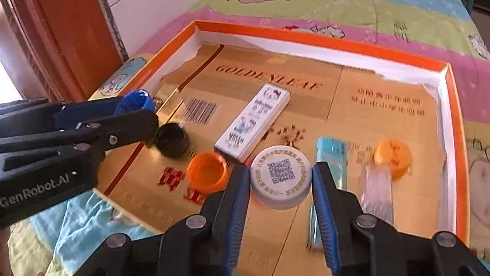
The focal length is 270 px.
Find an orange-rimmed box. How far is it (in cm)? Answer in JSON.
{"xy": [283, 262], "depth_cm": 15.0}
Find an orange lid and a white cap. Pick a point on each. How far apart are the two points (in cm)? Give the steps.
Orange lid: pixel (208, 173), depth ≈ 19.2 cm
White cap: pixel (281, 173), depth ≈ 12.0 cm
Offset in the image plane ≈ 5.9 cm
Depth offset = 19.2 - 12.0 = 7.2 cm
Total distance = sqrt(offset in the image plane^2 + depth offset^2) = sqrt(5.9^2 + 7.2^2) = 9.3 cm
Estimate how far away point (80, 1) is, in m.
0.238
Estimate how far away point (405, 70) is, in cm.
25.8
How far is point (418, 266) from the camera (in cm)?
6.3
